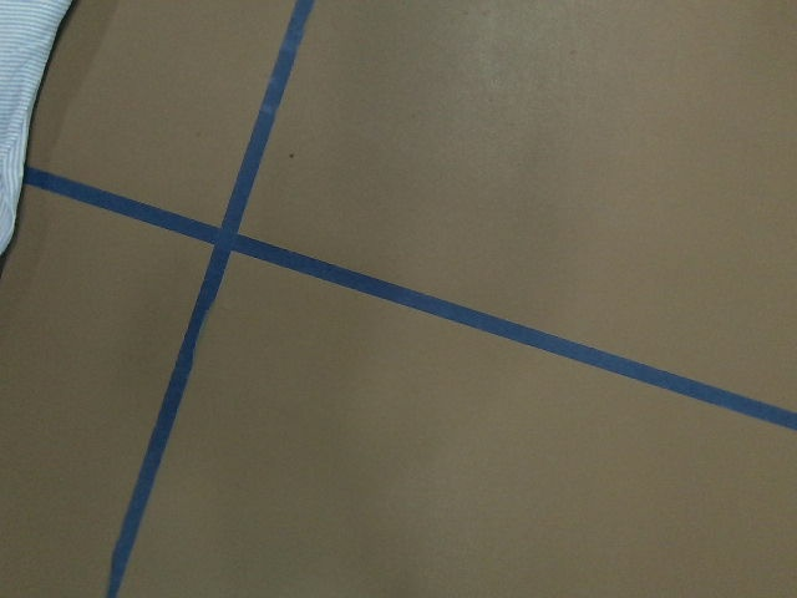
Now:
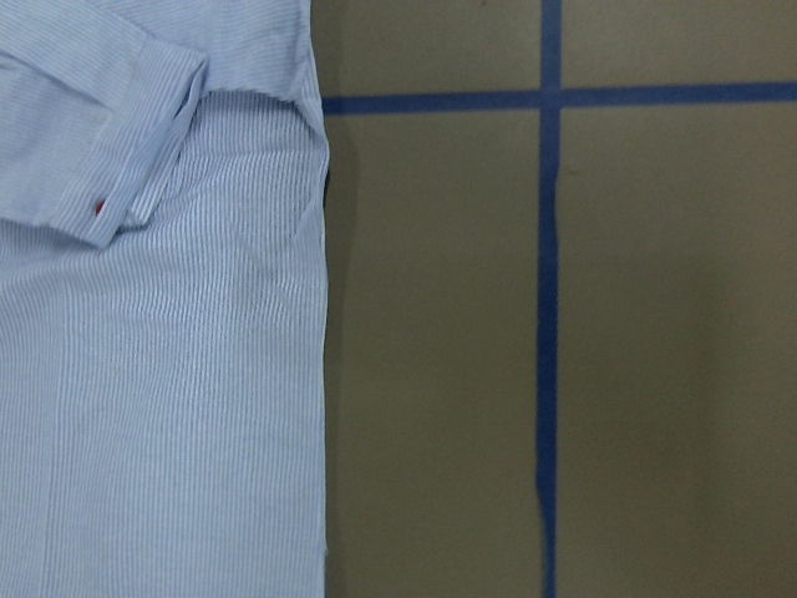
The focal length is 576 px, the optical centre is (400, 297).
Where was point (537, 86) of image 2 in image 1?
[218, 225]
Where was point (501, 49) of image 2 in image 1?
[198, 181]
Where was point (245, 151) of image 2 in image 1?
out of view
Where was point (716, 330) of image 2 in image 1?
[292, 472]
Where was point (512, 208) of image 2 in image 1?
[164, 322]
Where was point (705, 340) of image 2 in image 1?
[281, 477]
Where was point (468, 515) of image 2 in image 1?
[50, 565]
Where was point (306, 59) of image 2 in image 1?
[18, 129]
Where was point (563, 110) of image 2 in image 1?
[233, 252]
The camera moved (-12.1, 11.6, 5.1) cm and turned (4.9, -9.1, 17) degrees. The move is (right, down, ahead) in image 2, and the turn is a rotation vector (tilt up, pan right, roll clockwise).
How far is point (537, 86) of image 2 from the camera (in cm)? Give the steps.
Same point in image 1: (218, 225)
Lens distortion: small
Without the rotation = (218, 225) rotated by (-4.9, 9.1, -17) degrees = (309, 317)
Disparity in y = 317 - 86 = 231 px
Pixels from centre = 317 - 297 = 20 px
Depth = (focal length * move down - pixels from centre * move ahead) / disparity = (576 * 11.6 - 20 * 5.1) / 231 = (6681.6 - 102) / 231 = 6579.6 / 231 = 28.5 cm
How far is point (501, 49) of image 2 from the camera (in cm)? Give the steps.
Same point in image 1: (198, 181)
Lens distortion: small
Without the rotation = (198, 181) rotated by (-4.9, 9.1, -17) degrees = (280, 282)
Disparity in y = 282 - 49 = 233 px
Pixels from centre = 282 - 297 = -15 px
Depth = (focal length * move down - pixels from centre * move ahead) / disparity = (576 * 11.6 - (-15) * 5.1) / 233 = (6681.6 - (-76.5)) / 233 = 6758.1 / 233 = 29.0 cm
